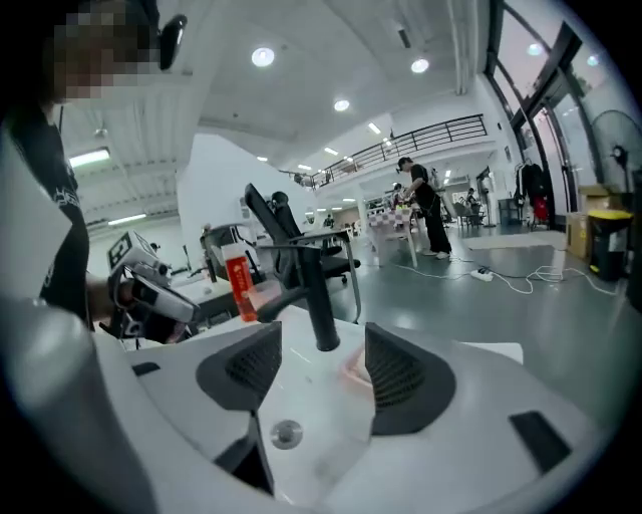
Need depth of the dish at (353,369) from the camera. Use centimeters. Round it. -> 18
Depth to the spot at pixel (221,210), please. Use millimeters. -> 2720
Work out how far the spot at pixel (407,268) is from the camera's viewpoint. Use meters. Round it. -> 1.80
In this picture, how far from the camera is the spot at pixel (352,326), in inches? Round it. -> 11
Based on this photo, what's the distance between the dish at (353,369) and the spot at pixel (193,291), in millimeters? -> 1050
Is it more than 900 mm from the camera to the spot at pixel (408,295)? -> yes
